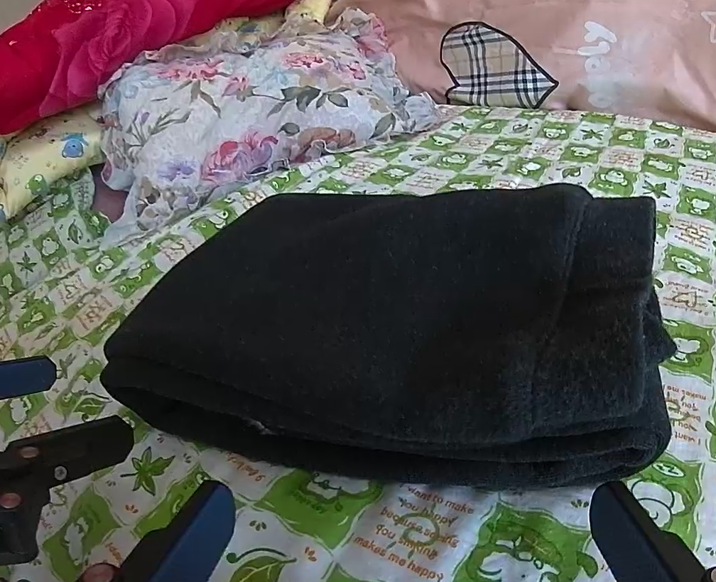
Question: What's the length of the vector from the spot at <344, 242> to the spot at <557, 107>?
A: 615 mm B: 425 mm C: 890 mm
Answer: B

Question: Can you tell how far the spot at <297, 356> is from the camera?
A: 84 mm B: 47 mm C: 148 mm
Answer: C

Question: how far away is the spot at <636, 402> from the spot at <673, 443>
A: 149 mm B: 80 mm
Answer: B

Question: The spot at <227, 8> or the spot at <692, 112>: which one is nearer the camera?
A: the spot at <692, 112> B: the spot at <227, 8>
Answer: A

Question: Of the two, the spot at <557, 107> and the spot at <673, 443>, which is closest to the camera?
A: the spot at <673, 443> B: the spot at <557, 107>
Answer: A

